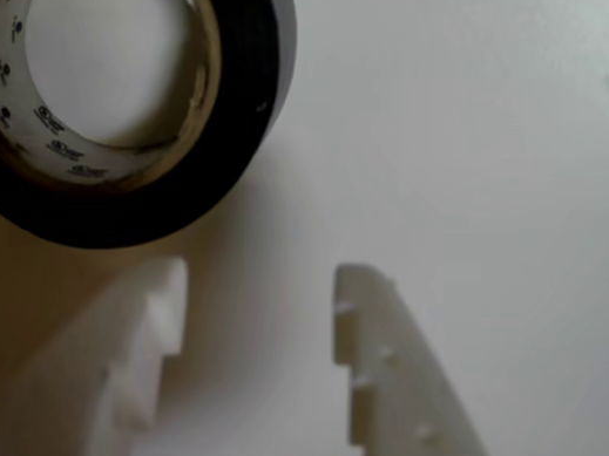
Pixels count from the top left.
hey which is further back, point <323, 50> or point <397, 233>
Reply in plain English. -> Between point <397, 233> and point <323, 50>, the one that lies farther from the camera is point <397, 233>.
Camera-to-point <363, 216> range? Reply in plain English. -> The distance from the camera to point <363, 216> is 13.2 cm.
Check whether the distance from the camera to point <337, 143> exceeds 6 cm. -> yes
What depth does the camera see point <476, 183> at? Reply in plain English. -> The z-distance from the camera to point <476, 183> is 13.1 cm.
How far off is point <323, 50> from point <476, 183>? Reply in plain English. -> The distance from point <476, 183> to point <323, 50> is 8.7 cm.
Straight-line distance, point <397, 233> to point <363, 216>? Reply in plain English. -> The distance of point <397, 233> from point <363, 216> is about 1.8 cm.
